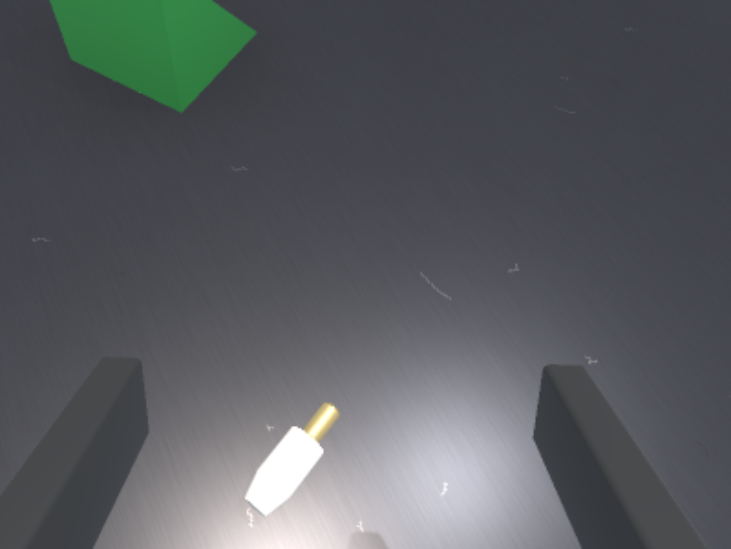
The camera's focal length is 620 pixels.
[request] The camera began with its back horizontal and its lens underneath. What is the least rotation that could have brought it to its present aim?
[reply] Approx. 30°.
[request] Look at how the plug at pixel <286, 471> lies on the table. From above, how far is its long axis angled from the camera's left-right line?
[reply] Approx. 54°.
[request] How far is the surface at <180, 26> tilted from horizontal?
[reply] Approx. 90°.
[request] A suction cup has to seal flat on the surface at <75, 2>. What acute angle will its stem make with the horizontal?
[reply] Approx. 0°.
